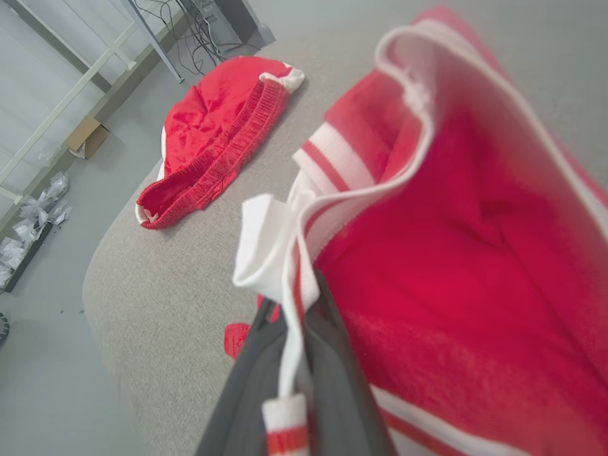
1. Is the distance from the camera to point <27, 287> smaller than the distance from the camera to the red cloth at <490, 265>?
Nope
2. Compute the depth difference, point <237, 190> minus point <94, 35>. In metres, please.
-1.301
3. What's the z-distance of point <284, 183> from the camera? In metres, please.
0.250
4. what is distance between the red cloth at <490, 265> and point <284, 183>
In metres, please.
0.157
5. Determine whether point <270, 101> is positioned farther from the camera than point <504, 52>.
Yep
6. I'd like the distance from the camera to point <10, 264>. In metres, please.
1.447
